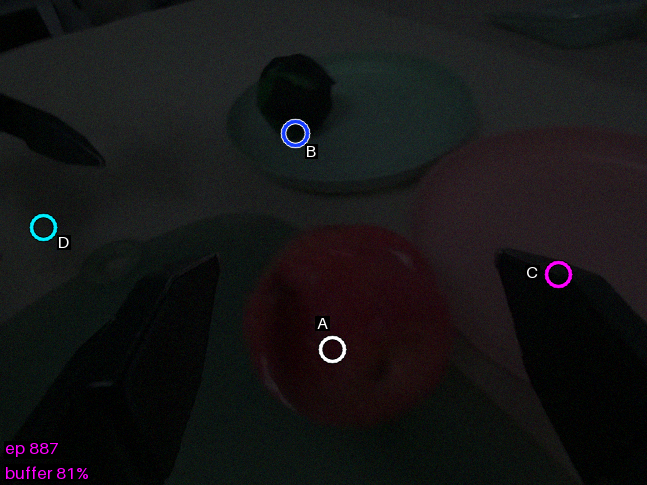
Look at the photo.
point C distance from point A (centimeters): 5.5
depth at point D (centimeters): 28.2
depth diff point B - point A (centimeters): 21.6
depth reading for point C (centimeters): 7.7
